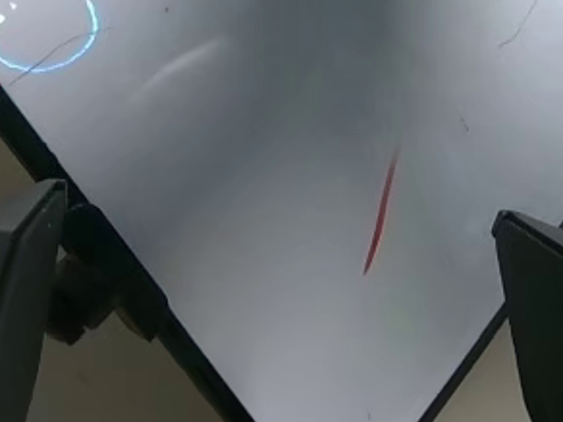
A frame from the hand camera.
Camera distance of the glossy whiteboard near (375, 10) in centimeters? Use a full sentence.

The distance between the camera and the glossy whiteboard near (375, 10) comes out to 18.0 centimetres.

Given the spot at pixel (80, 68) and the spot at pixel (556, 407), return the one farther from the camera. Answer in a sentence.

Of the two, the spot at pixel (80, 68) and the spot at pixel (556, 407), the farther is the spot at pixel (80, 68).

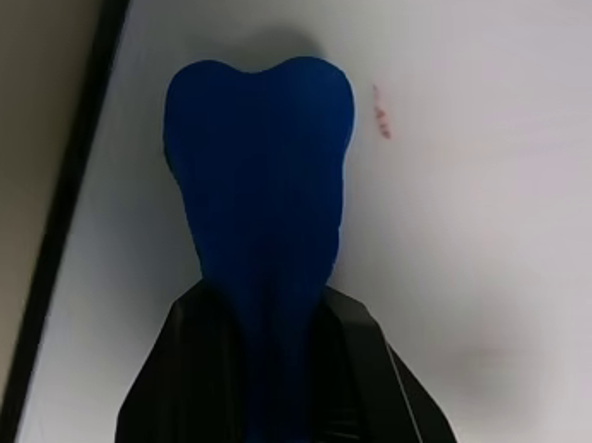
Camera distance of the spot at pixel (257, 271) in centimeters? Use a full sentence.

The distance between the camera and the spot at pixel (257, 271) comes out to 12.1 centimetres.

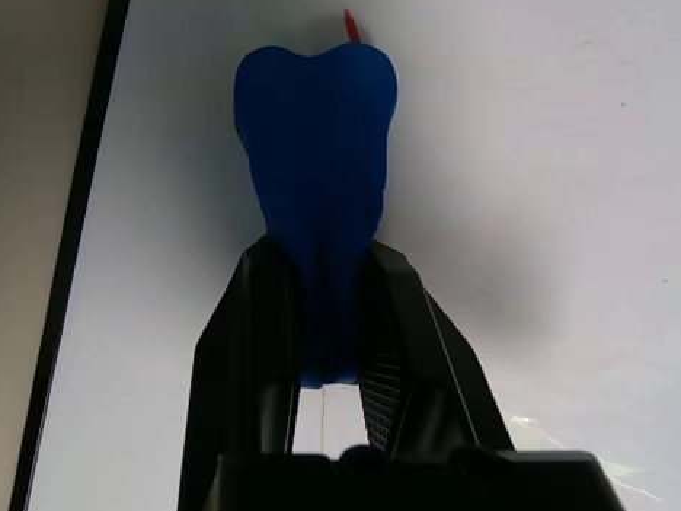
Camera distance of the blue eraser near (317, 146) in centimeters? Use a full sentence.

The distance between the camera and the blue eraser near (317, 146) comes out to 12.1 centimetres.

